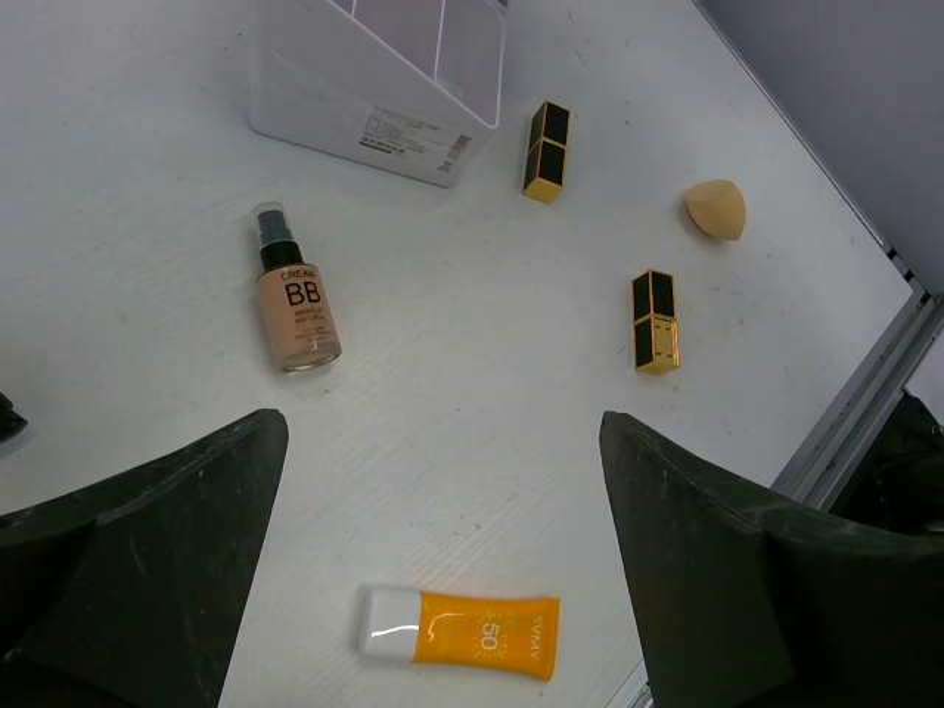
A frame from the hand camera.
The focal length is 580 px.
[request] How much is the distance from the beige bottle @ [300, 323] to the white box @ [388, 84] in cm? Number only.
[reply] 14.0
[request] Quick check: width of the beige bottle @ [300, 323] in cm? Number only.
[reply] 3.3
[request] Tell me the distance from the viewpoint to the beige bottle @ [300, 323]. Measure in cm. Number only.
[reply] 30.8
